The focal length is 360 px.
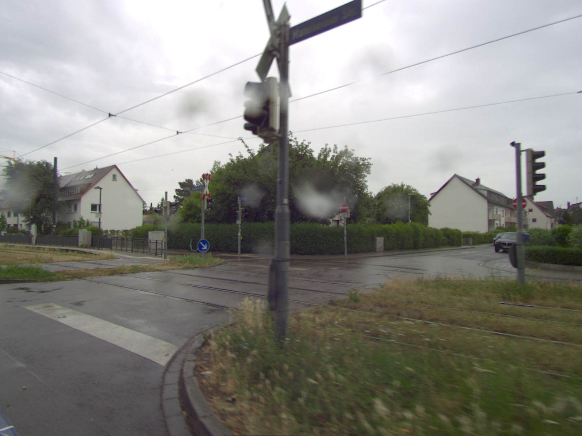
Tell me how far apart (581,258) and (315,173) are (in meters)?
13.9

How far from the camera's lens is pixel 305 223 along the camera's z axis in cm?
2428

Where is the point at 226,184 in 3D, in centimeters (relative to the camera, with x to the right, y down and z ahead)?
(-501, -254, 2794)

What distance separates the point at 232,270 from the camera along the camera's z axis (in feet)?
45.4

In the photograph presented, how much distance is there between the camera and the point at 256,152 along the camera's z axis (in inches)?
1094

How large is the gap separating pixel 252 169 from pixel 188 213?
8538 millimetres

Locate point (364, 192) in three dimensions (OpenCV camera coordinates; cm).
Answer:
(539, -184, 2722)

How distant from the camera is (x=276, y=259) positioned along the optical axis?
24.1m

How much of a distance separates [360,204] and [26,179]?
163 feet

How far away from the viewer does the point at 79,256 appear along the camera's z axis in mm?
21811

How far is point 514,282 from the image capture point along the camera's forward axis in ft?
30.1

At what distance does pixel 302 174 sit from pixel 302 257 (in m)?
5.54

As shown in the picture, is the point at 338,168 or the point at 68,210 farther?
the point at 68,210

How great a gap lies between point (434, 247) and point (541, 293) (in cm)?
2790

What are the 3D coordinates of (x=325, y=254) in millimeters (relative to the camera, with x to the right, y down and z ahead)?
(2189, 2302, 23853)

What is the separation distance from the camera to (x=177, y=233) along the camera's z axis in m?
30.3

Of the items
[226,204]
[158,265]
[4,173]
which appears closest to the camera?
[158,265]

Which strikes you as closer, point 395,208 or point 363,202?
point 363,202

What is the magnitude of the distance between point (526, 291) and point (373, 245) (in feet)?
58.7

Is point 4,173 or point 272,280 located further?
point 4,173

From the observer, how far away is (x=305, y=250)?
77.9ft

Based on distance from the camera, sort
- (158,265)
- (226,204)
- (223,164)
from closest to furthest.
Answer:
(158,265) → (226,204) → (223,164)

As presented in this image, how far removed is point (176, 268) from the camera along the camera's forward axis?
46.6 ft
